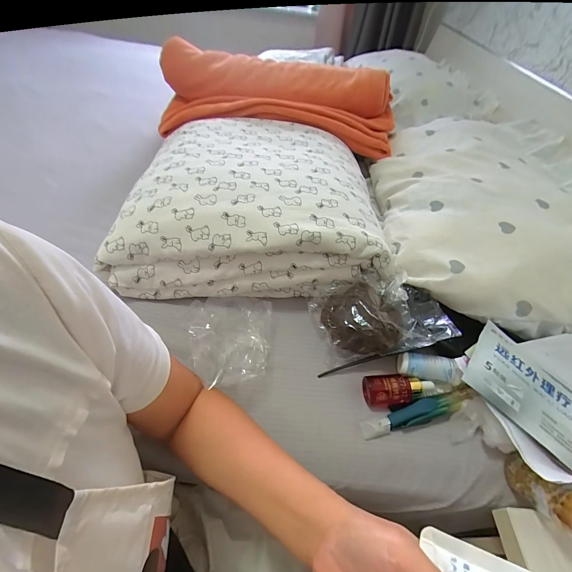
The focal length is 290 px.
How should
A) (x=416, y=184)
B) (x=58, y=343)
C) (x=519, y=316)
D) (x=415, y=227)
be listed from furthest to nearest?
(x=416, y=184) > (x=415, y=227) > (x=519, y=316) > (x=58, y=343)

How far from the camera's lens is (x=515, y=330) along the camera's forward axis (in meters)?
0.404

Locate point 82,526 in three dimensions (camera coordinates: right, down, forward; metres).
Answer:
(-0.128, 0.151, 0.183)

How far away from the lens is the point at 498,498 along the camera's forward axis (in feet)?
1.110

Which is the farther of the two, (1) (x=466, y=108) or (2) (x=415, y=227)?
(1) (x=466, y=108)

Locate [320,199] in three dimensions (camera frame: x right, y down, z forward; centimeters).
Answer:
(5.0, -12.6, 42.8)

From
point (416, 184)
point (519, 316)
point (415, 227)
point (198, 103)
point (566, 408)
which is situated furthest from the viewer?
point (198, 103)

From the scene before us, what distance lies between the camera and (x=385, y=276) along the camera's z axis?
0.429 metres

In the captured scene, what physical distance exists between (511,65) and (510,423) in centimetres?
101.7

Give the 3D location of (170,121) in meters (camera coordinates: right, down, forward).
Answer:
(-0.289, -0.412, 0.731)

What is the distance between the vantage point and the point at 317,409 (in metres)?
0.376

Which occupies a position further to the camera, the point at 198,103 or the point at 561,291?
the point at 198,103

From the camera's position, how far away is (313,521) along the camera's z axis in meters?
0.233

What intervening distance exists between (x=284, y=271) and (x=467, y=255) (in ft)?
0.832

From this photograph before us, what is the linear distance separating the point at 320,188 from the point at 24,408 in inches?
16.17

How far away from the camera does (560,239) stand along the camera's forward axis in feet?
1.335

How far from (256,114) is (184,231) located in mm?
423

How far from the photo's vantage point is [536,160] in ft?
2.026

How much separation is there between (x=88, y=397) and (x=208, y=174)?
350 millimetres

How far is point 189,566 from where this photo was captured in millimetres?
372

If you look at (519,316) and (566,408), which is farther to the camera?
(519,316)

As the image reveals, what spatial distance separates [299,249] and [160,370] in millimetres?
226

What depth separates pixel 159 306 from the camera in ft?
1.455
